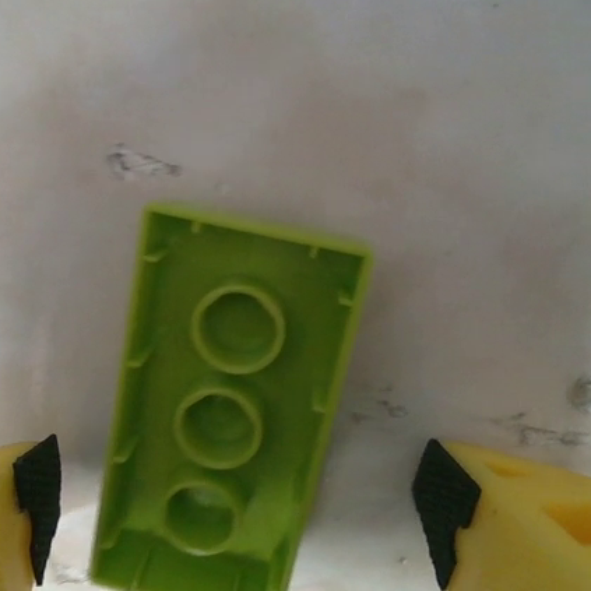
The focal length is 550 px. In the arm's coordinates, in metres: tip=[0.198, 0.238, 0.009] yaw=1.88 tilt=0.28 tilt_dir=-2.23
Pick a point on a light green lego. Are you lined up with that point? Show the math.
Light green lego: pixel (246, 305)
Where the gripper would land: (240, 469)
Error right in the image ≈ 0.001 m
Error up in the image ≈ 0.030 m
Image right, in the arm's axes = (cos(yaw), sin(yaw)) = (cos(1.88), sin(1.88)) = (-0.304, 0.953)
Image up, in the arm's axes = (-sin(yaw), cos(yaw)) = (-0.953, -0.304)
Move = error right × image right + error up × image up = 0.001 × (-0.304, 0.953) + 0.030 × (-0.953, -0.304) = (-0.029, -0.008) m
Target = tip + move = (0.198, 0.238) + (-0.029, -0.008) = (0.169, 0.230) m
Distance to move = √((-0.029)² + (-0.008)²) = 0.030 m
Lined up (within 0.02 m)? 0.030 ≥ 0.02, so no
